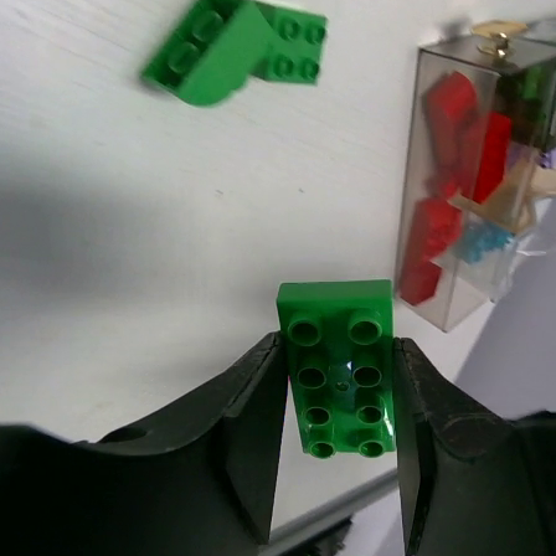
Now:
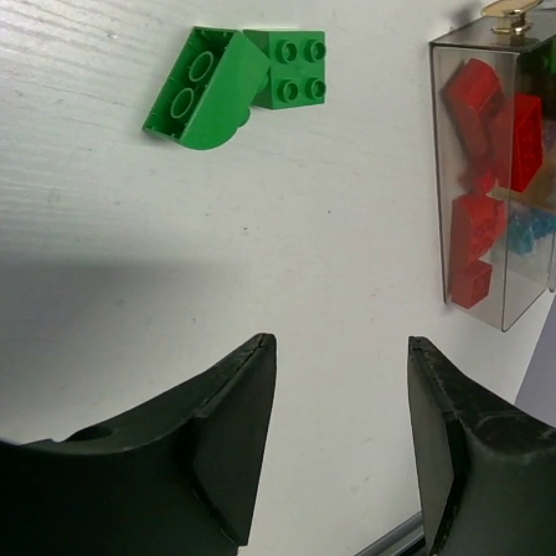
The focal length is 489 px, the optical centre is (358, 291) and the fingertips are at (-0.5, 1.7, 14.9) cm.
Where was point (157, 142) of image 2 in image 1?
[151, 91]
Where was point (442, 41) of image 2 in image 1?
[431, 49]
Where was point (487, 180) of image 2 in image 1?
[450, 188]
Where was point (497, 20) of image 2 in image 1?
[483, 40]
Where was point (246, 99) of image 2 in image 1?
[244, 66]
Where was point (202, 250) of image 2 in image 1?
[173, 205]
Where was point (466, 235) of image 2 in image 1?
[423, 236]
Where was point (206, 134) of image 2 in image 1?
[201, 92]
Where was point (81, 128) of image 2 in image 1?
[77, 62]
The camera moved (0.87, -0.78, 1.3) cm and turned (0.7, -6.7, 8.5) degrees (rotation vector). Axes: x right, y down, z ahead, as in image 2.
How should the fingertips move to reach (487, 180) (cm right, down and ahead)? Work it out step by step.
Same point in image 1: (450, 188)
Lens distortion: small
Corrected for the turn = (450, 188) rotated by (-0.7, 6.7, -8.5) degrees = (494, 174)
Disparity in x = 494 - 487 = 7 px, too small to triangulate
Estimated depth ≈ 33.4 cm
Right of the camera = (x - centre x) * depth / focal length = (487 - 358) * 33.4 / 489 = 8.8 cm
Down from the camera = (y - centre y) * depth / focal length = (180 - 291) * 33.4 / 489 = -7.6 cm
Offset = (right, down, depth) - fingertips = (8.8, -7.6, 33.4) - (-0.5, 1.7, 14.9) = (9.3, -9.3, 18.5) cm
Between the fingers? no
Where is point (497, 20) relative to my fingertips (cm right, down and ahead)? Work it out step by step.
Same point in image 1: (483, 40)
Lens distortion: small
Corrected for the turn = (483, 40) rotated by (-0.7, 6.7, -8.5) degrees = (505, 19)
Disparity in x = 505 - 497 = 8 px, too small to triangulate
Estimated depth ≈ 29.9 cm
Right of the camera ≈ 8.6 cm
Down from the camera ≈ -16.8 cm
Offset = (right, down, depth) - fingertips = (8.6, -16.8, 29.9) - (-0.5, 1.7, 14.9) = (9.1, -18.5, 15.0) cm
Between the fingers? no
